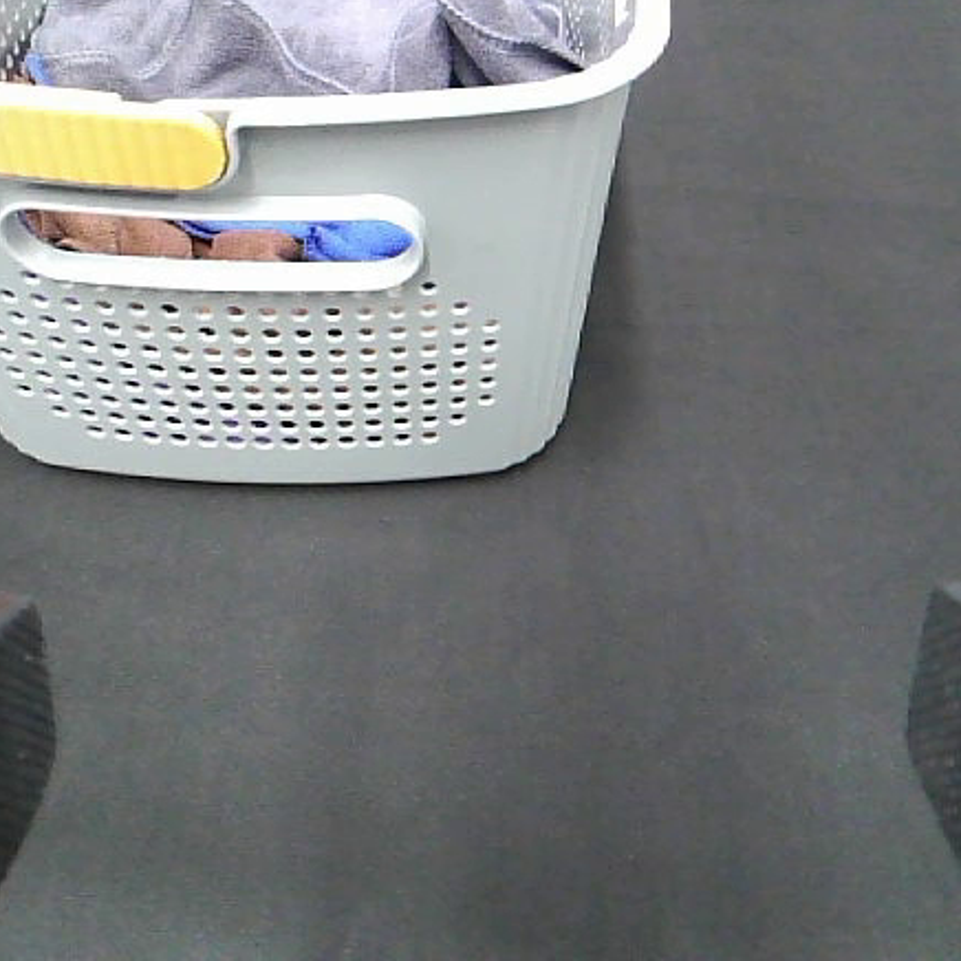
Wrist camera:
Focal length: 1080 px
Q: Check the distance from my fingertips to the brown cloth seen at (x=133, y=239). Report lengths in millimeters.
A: 351
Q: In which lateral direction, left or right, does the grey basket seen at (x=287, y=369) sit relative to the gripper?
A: left
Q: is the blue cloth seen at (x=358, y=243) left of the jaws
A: yes
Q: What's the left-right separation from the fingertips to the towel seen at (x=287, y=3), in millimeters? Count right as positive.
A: -82
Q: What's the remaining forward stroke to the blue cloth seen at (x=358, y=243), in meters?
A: 0.317
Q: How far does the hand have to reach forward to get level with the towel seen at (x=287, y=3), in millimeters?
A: 429
